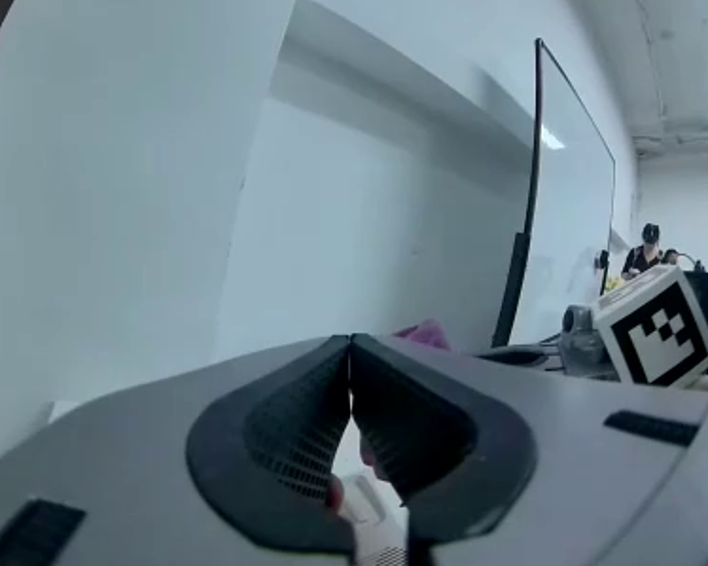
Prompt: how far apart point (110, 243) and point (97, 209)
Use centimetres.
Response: 4.7 cm

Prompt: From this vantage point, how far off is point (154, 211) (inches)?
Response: 12.5 in

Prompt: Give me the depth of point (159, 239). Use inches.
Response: 13.1 in

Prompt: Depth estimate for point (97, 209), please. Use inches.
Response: 11.0 in

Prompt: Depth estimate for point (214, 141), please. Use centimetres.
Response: 32.7 cm

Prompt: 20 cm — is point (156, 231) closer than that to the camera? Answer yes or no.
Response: no

